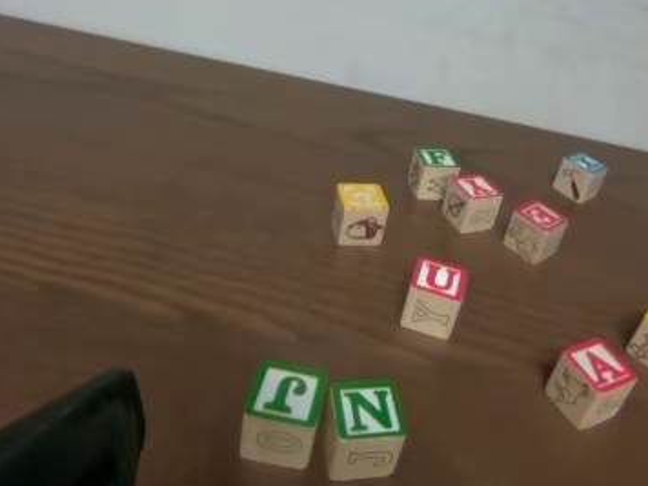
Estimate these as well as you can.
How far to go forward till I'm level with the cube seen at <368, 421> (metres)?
Roughly 0.109 m.
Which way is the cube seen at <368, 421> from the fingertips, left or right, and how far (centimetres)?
Left by 1.5 cm.
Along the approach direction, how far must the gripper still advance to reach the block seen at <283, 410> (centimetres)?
Roughly 10.8 cm.
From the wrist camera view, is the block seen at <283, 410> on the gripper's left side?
Yep.
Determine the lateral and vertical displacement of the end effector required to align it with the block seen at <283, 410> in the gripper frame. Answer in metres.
Left by 0.050 m / down by 0.115 m.
